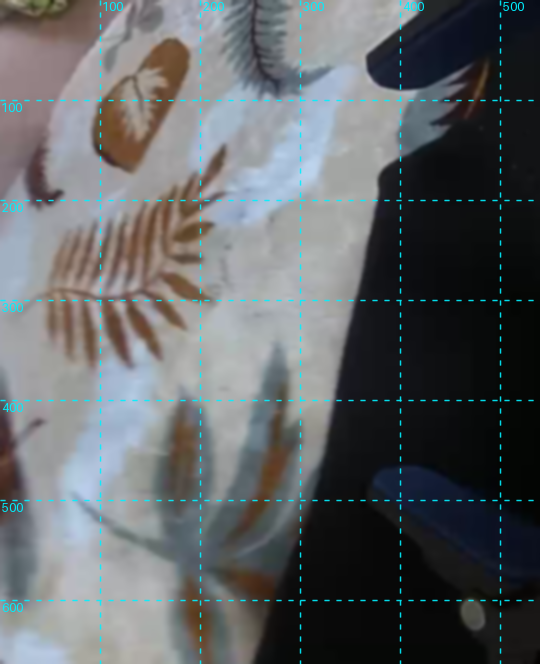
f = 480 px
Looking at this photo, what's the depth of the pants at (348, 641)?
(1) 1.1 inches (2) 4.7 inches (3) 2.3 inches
2
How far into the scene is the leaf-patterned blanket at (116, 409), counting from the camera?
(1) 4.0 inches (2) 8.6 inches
2
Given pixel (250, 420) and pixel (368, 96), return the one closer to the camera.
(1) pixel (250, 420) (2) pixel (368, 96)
1
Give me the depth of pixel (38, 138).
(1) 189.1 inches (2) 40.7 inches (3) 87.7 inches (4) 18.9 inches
4
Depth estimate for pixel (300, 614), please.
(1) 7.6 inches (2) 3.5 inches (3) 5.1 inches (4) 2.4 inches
3
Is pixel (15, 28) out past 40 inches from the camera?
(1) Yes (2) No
2
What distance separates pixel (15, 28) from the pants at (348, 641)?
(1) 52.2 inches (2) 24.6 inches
2
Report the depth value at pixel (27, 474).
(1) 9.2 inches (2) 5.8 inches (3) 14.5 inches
1
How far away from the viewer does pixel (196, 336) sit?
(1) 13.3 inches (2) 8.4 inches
2
